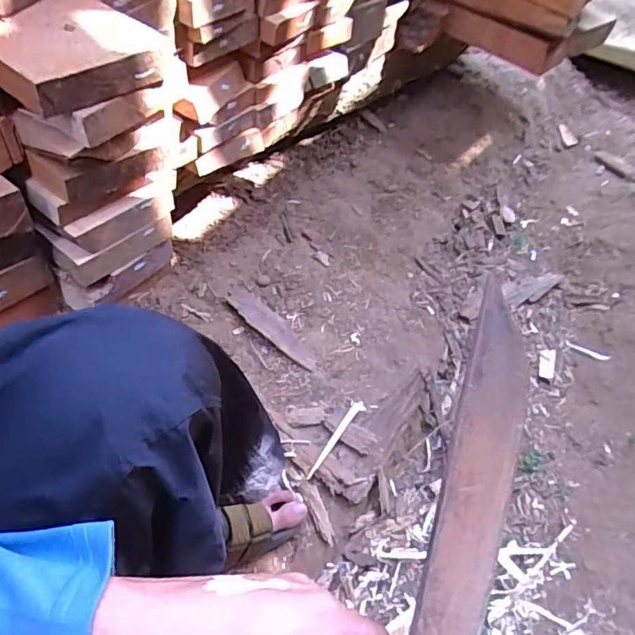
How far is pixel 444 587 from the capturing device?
250 mm

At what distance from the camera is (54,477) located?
254 mm

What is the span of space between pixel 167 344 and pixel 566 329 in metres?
1.041

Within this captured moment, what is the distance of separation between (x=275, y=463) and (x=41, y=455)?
0.301m

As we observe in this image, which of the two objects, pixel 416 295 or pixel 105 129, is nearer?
pixel 105 129

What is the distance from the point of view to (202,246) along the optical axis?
0.982 metres

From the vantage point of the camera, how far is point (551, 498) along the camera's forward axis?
89.3 cm

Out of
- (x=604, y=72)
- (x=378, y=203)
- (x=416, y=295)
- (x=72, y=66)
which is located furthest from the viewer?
(x=604, y=72)

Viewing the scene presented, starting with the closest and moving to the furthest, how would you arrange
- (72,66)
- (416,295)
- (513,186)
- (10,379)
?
(10,379)
(72,66)
(416,295)
(513,186)

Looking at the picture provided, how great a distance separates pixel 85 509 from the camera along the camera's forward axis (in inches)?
10.04

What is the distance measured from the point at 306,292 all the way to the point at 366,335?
0.435 ft

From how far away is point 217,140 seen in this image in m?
0.776

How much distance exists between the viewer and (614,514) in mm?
856

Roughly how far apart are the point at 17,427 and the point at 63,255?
0.313 meters

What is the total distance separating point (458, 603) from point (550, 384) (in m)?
0.878

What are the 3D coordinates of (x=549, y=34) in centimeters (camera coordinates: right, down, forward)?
(45.6, -56.0, 114.9)

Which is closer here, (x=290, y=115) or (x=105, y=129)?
(x=105, y=129)

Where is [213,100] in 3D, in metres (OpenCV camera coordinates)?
(-0.139, -0.289, 0.732)

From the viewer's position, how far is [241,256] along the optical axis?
994mm

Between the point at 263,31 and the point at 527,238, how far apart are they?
806 mm

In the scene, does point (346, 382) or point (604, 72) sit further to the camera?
point (604, 72)

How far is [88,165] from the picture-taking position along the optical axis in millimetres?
474

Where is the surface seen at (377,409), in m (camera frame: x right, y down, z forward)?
(0.089, 0.141, 0.845)
